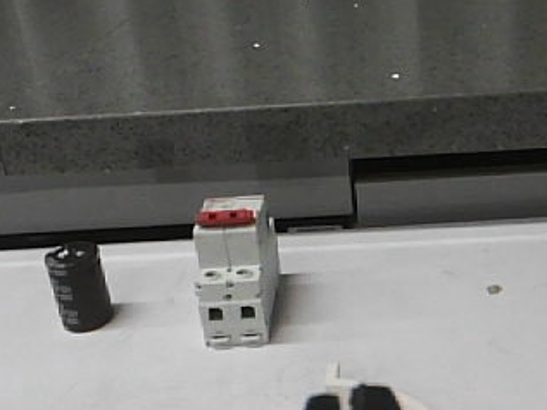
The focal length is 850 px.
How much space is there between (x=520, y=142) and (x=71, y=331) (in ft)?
0.980

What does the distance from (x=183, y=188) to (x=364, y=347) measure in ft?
0.647

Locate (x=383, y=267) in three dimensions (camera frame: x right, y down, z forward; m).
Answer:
(0.069, 0.039, 0.527)

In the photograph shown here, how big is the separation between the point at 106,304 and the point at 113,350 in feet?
0.113

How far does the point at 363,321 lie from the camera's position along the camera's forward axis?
0.476m

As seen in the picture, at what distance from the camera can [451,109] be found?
1.744ft

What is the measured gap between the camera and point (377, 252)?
54.7cm

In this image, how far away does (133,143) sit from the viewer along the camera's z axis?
567 mm

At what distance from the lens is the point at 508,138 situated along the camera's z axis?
0.536 metres

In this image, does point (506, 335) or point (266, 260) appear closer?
point (506, 335)

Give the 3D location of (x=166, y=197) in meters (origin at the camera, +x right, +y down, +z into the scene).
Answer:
(-0.073, -0.005, 0.597)

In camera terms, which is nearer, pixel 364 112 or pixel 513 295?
pixel 513 295

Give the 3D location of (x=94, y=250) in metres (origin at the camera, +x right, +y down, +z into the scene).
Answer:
(-0.102, 0.026, 0.496)

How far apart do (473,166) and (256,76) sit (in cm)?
16.7

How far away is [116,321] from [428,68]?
271mm

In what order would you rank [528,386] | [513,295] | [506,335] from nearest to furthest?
[528,386], [506,335], [513,295]

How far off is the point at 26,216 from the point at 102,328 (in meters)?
0.149

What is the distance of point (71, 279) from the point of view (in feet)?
1.605

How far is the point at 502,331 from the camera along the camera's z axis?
45.0 centimetres

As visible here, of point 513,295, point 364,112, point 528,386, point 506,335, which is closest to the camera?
point 528,386

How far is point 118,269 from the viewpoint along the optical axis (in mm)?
564

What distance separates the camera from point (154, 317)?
50.6 centimetres

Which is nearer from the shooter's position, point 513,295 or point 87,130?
point 513,295
